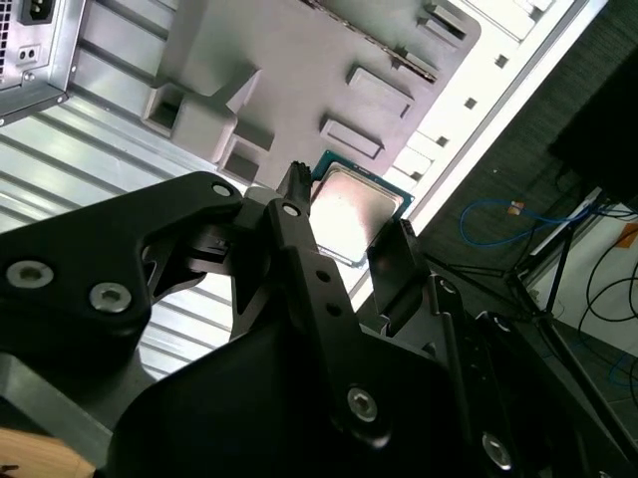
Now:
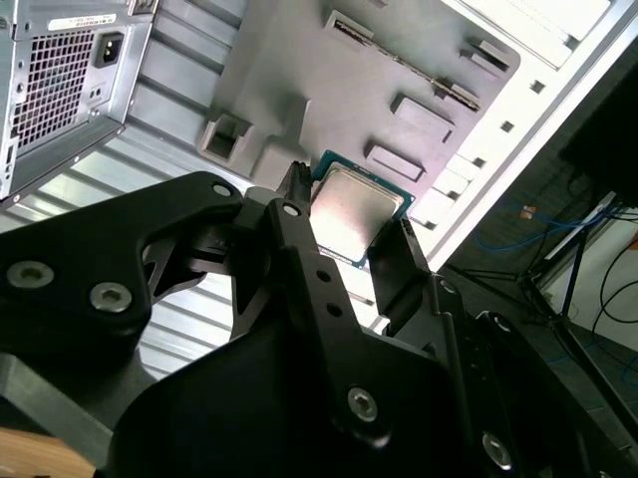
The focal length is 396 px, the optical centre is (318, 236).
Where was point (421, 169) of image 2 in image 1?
[379, 146]
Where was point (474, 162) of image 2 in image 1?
[436, 141]
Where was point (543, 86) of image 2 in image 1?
[507, 60]
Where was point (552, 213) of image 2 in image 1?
[540, 209]
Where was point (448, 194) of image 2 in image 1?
[411, 175]
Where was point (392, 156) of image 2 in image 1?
[349, 132]
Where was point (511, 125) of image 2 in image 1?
[474, 102]
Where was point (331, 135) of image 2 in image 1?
[283, 108]
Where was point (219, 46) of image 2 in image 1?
[163, 9]
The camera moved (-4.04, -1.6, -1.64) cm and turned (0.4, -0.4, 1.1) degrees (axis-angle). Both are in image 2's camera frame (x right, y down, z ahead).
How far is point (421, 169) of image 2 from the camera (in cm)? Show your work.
In image 1: (379, 146)
Lens distortion: small
Without the rotation = (379, 146) rotated by (-0.4, 0.4, -1.1) degrees = (380, 148)
Disparity in x = 380 - 421 = -41 px
Pixels from centre = 380 - 318 = 62 px
Depth = (focal length * move right - pixels from centre * move ahead) / disparity = (396 * (-4.04) - 62 * (-1.64)) / (-41) = (-1599.84 - (-101.68)) / (-41) = -1498.16 / (-41) = 36.5 cm
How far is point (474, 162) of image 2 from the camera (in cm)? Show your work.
In image 1: (436, 141)
Lens distortion: small
Without the rotation = (436, 141) rotated by (-0.4, 0.4, -1.1) degrees = (437, 141)
Disparity in x = 437 - 474 = -37 px
Pixels from centre = 437 - 318 = 119 px
Depth = (focal length * move right - pixels from centre * move ahead) / disparity = (396 * (-4.04) - 119 * (-1.64)) / (-37) = (-1599.84 - (-195.16)) / (-37) = -1404.68 / (-37) = 38.0 cm
